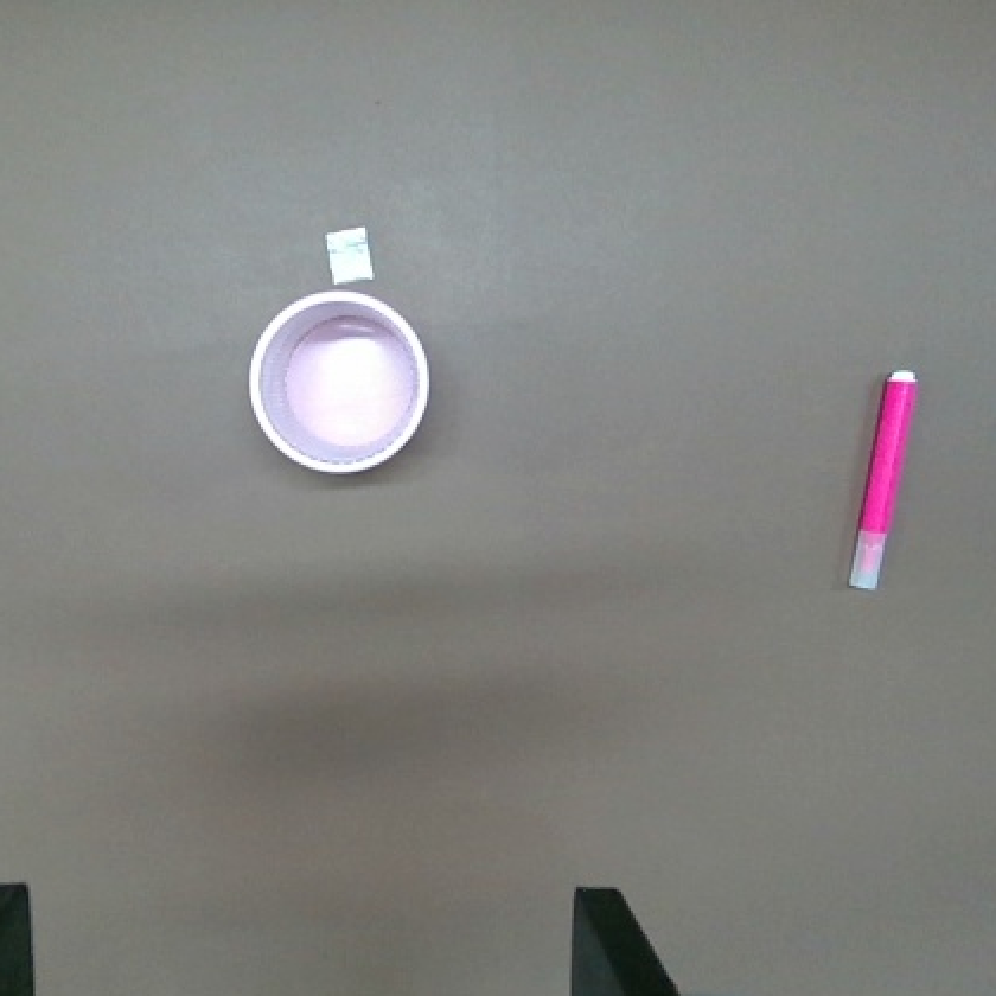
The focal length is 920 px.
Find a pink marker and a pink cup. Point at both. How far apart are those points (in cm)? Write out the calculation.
Pink marker: pixel (883, 480), depth ≈ 54.8 cm
Pink cup: pixel (340, 382), depth ≈ 54.0 cm
Gap across the image ≈ 33.0 cm
Depth gap = 54.8 - 54.0 = 0.8 cm
Straight-line distance = sqrt(gap across the image^2 + depth gap^2) = sqrt(33.0^2 + 0.8^2) = 33.0 cm
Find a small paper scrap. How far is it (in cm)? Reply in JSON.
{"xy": [349, 254], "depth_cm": 53.4}
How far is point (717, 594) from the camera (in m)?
0.573
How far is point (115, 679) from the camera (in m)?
0.594
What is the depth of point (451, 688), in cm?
59.0
